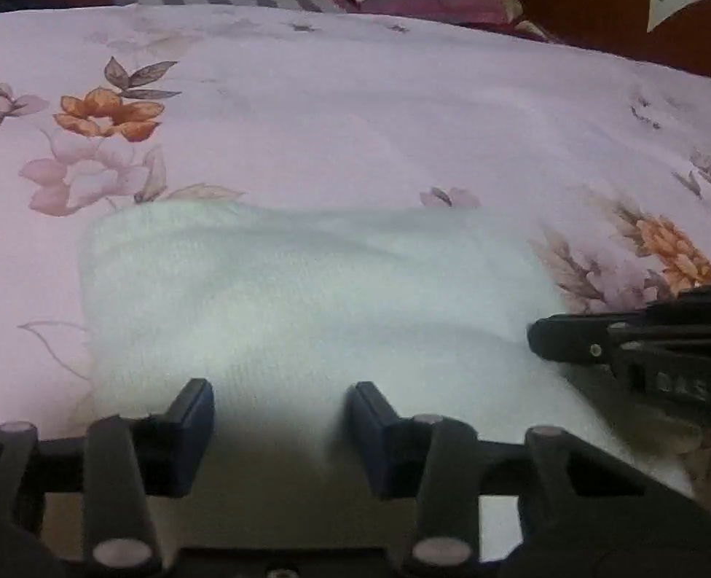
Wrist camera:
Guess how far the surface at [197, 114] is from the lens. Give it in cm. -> The depth is 27.3 centimetres.
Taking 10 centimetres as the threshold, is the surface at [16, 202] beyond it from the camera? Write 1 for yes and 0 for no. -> 1
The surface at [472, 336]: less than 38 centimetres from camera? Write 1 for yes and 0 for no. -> 1
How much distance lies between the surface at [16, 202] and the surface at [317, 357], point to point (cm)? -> Close to 14.6 centimetres.
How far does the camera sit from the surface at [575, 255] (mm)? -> Close to 304 millimetres.
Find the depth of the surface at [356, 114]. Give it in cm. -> Somewhere near 32.5 centimetres.
